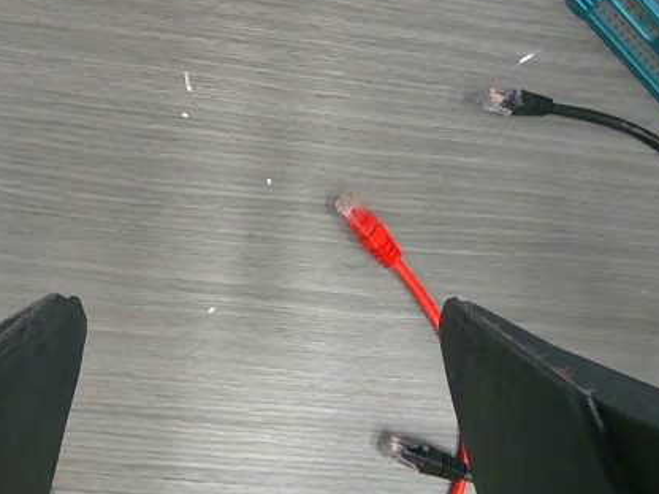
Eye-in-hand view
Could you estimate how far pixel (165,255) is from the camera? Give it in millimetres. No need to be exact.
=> about 311 mm
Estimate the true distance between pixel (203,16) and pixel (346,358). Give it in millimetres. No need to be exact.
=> about 194 mm
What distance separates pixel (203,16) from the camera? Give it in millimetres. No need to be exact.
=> about 318 mm
